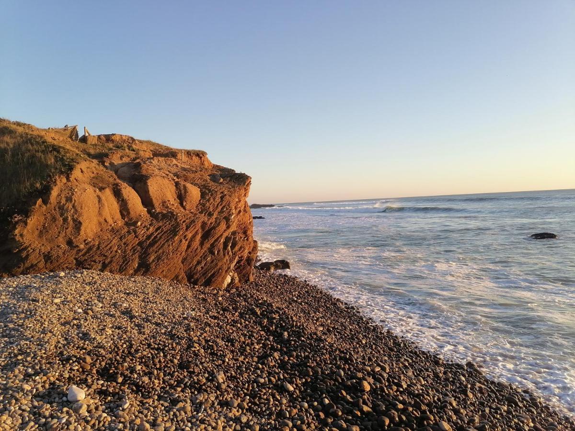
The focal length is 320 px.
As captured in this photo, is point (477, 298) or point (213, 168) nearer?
point (477, 298)

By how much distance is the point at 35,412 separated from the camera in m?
3.90

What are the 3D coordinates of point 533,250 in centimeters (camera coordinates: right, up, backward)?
(1543, -218, -2038)

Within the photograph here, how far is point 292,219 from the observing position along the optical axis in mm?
53531

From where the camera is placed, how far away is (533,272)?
50.2 ft

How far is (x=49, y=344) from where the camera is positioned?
5230mm

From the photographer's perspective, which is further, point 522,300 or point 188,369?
point 522,300

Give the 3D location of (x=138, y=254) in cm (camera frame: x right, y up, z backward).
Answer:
(-456, -118, -993)

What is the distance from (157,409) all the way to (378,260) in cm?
1604

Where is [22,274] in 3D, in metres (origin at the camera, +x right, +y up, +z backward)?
(-6.74, -1.49, -8.26)

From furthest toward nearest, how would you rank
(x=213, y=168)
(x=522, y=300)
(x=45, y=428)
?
1. (x=213, y=168)
2. (x=522, y=300)
3. (x=45, y=428)

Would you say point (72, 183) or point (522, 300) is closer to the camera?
point (72, 183)

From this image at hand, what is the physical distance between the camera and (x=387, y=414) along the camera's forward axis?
5.12m

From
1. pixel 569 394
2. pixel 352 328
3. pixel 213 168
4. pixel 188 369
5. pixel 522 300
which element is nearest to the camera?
pixel 188 369

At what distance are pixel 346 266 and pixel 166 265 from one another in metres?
10.3

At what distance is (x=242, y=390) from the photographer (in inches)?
207

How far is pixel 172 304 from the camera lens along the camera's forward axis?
815cm

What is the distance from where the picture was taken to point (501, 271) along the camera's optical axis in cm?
1555

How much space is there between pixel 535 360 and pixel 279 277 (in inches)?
372

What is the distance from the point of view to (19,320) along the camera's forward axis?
5.75 m

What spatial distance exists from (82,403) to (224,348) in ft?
8.93

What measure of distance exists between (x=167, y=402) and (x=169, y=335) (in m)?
2.00

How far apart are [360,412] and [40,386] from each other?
460 cm
